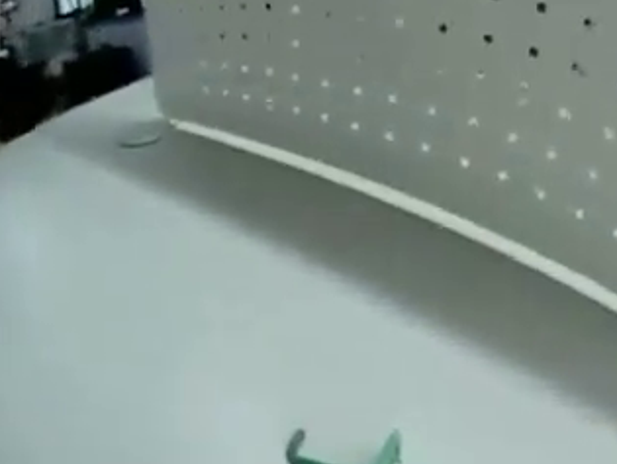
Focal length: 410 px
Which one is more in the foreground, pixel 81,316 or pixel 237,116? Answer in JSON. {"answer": "pixel 81,316"}
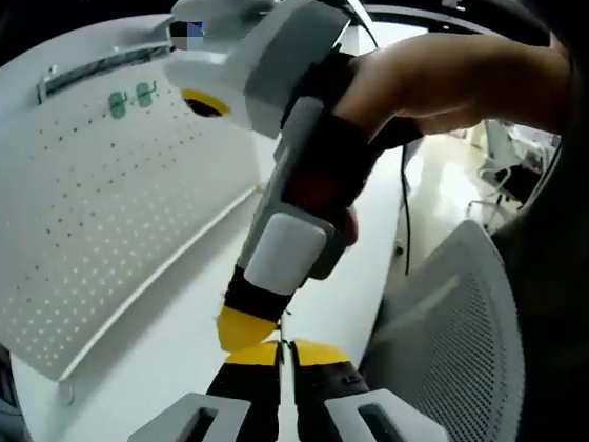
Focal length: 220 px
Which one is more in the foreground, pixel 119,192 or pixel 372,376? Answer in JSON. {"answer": "pixel 372,376"}
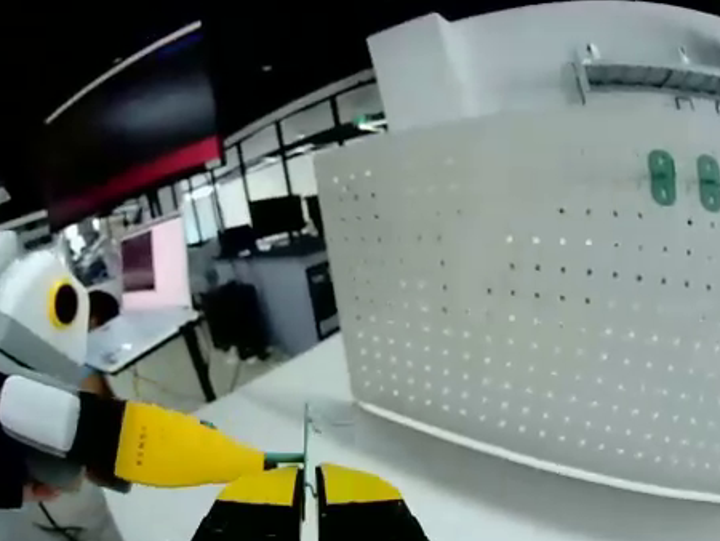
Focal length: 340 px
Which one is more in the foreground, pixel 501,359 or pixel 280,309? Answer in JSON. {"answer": "pixel 501,359"}
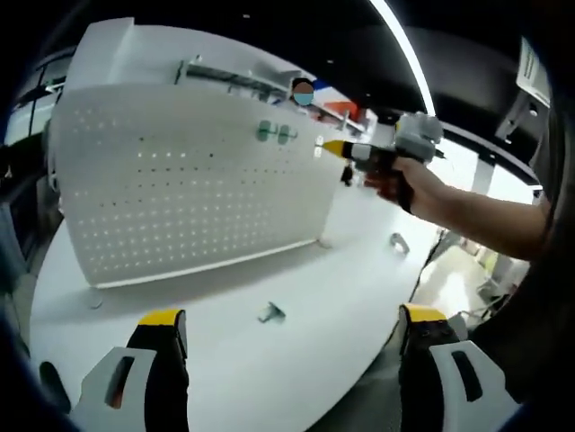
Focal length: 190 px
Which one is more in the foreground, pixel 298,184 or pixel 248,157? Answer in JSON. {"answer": "pixel 248,157"}
